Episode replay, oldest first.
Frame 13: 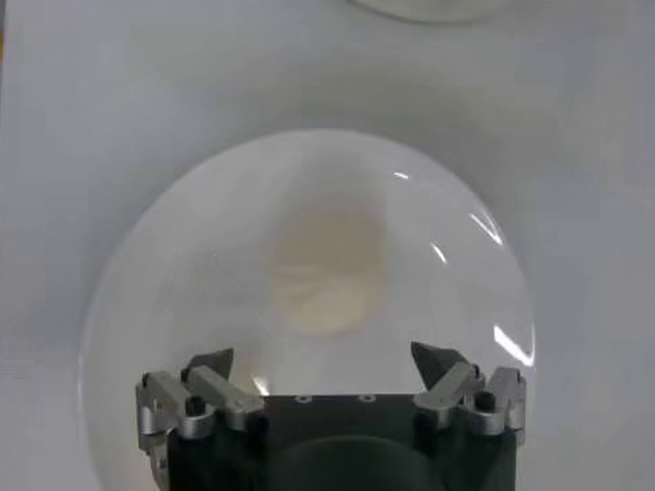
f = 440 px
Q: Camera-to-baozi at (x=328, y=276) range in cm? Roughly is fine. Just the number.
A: 31
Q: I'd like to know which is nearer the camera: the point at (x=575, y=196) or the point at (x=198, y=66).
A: point at (x=198, y=66)
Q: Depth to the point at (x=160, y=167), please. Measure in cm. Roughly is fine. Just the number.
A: 28
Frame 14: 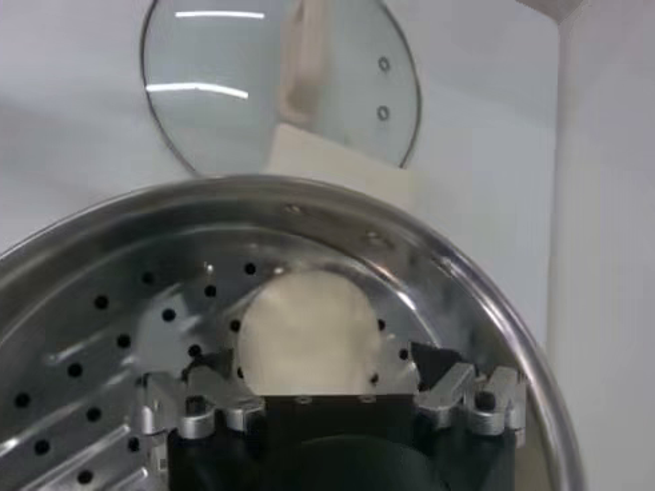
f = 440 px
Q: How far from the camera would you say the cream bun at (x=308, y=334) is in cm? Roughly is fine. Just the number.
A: 23
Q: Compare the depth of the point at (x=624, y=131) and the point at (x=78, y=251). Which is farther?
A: point at (x=624, y=131)
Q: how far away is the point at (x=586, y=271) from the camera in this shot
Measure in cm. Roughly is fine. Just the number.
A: 49
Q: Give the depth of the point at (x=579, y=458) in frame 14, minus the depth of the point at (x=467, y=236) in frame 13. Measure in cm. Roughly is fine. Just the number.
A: -11
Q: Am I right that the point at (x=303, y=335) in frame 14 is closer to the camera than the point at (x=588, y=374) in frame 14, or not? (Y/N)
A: Y
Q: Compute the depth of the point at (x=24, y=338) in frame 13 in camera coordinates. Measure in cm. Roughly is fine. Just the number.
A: 26
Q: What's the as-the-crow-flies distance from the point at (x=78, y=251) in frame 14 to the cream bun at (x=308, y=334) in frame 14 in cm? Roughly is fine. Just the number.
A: 13
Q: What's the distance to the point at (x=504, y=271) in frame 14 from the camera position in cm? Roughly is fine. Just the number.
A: 49
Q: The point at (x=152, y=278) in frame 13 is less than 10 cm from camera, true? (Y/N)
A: N
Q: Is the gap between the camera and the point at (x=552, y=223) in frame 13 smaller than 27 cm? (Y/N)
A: N
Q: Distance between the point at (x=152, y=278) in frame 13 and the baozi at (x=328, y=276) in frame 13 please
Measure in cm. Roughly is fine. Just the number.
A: 12
